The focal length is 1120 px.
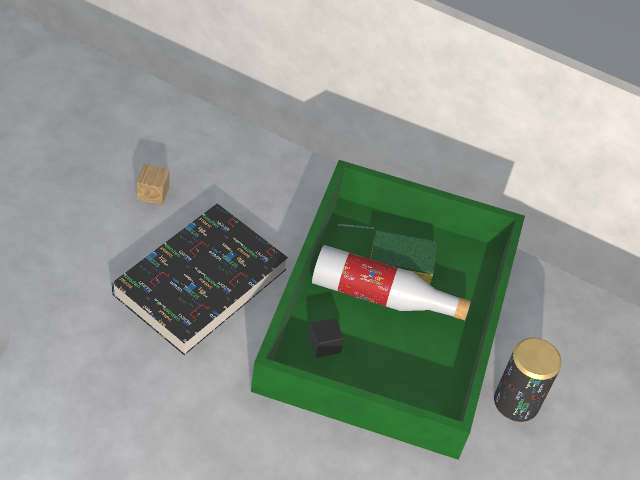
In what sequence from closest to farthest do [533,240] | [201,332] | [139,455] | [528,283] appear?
[139,455] < [201,332] < [528,283] < [533,240]

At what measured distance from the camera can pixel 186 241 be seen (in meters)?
1.664

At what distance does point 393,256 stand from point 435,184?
382 millimetres

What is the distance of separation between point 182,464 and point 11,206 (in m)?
0.513

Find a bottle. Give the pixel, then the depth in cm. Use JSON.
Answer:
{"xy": [382, 284], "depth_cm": 162.1}

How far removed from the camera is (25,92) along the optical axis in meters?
1.864

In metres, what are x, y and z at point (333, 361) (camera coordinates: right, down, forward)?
(0.019, 0.174, 1.593)

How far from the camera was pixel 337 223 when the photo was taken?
1.754 metres

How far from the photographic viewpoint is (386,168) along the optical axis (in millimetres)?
2066

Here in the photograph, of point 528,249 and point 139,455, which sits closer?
point 139,455

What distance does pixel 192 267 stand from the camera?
1.635 m

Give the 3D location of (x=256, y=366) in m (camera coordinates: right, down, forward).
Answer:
(-0.085, 0.170, 1.497)

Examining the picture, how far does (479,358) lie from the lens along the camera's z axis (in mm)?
1537

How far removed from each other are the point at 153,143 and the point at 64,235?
233 mm

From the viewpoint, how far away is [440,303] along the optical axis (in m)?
1.626

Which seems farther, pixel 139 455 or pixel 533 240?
pixel 533 240

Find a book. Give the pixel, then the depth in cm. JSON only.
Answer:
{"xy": [199, 278], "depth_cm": 162.4}

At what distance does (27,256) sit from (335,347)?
479 millimetres

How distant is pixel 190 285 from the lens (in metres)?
1.615
